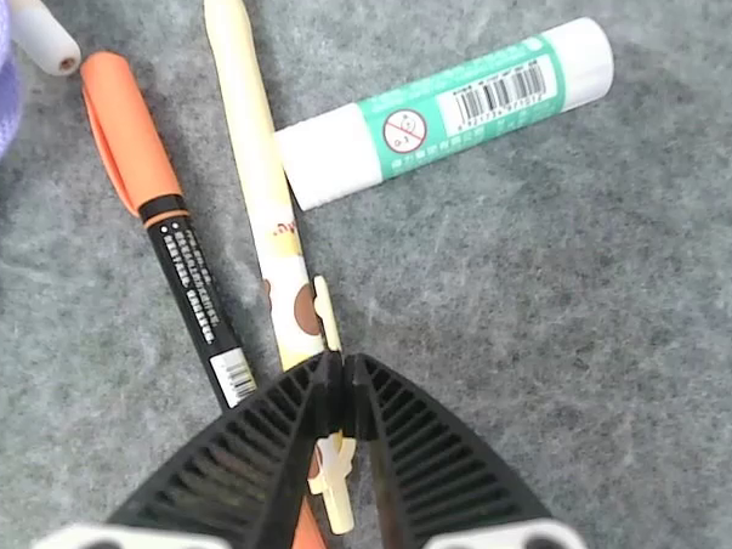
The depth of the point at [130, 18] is 15.4 cm.
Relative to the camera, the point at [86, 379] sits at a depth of 14.0 cm.
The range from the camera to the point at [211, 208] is 14.6 cm.
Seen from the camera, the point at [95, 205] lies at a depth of 14.7 cm.
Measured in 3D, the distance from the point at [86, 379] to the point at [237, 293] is 4.3 cm.
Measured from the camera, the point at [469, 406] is 13.6 cm away.
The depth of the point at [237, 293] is 14.2 cm.
